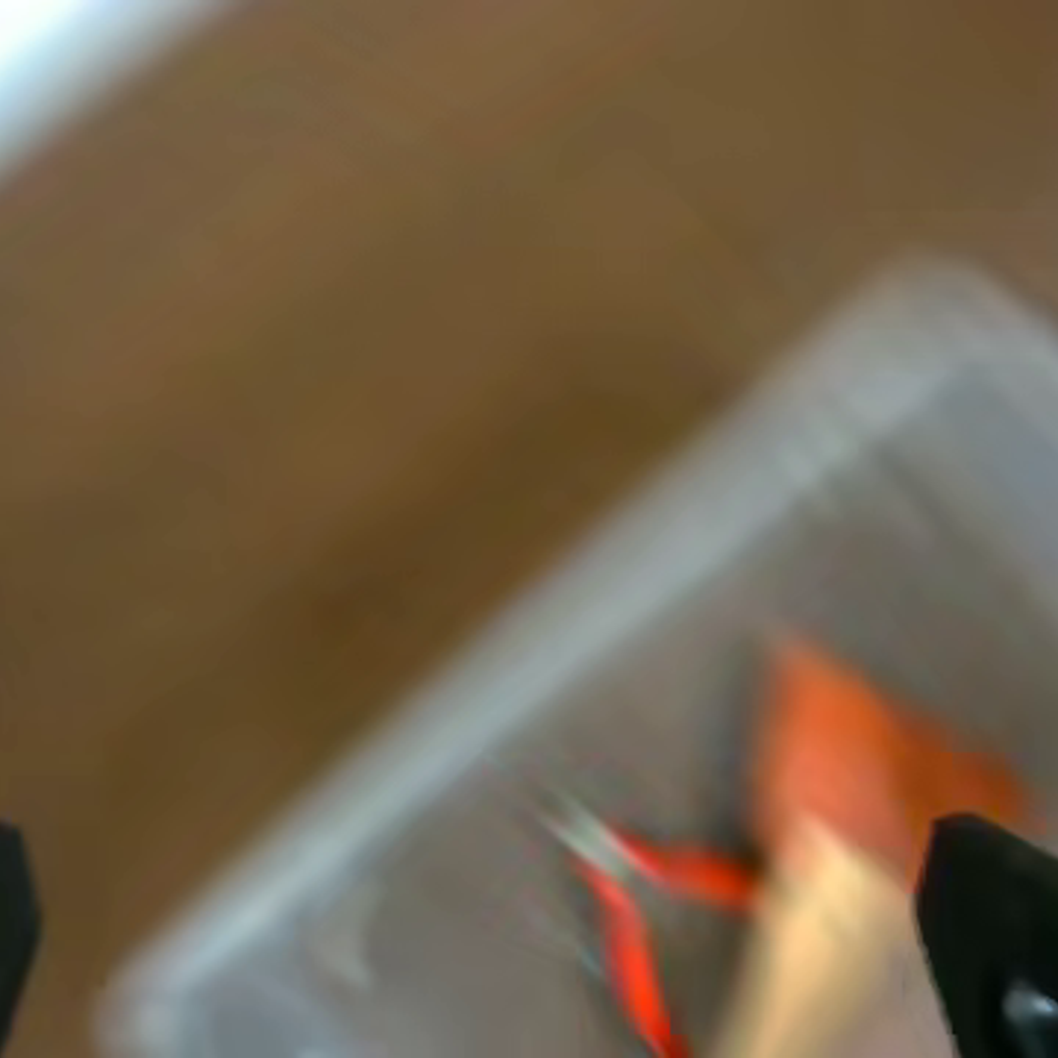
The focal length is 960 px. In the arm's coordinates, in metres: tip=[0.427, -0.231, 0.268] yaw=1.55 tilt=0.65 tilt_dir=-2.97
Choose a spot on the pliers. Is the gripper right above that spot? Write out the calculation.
Pliers: at (700, 877)
Where the gripper would land: (589, 751)
Error right in the picture ~ 0.040 m
Error up in the picture ~ -0.045 m
Picture right, in the arm's axes = (cos(yaw), sin(yaw)) = (cos(1.55), sin(1.55)) = (0.021, 1.000)
Picture up, in the arm's axes = (-sin(yaw), cos(yaw)) = (-1.000, 0.021)
Move = error right * picture right + error up * picture up = 0.040 * (0.021, 1.000) + (-0.045) * (-1.000, 0.021) = (0.046, 0.039) m
New position = tip + move = (0.427, -0.231) + (0.046, 0.039) = (0.473, -0.192) m
Length of the move = sqrt(0.046**2 + 0.039**2) = 0.060 m
Lined up (within 0.02 m)? 0.060 >= 0.02, so no
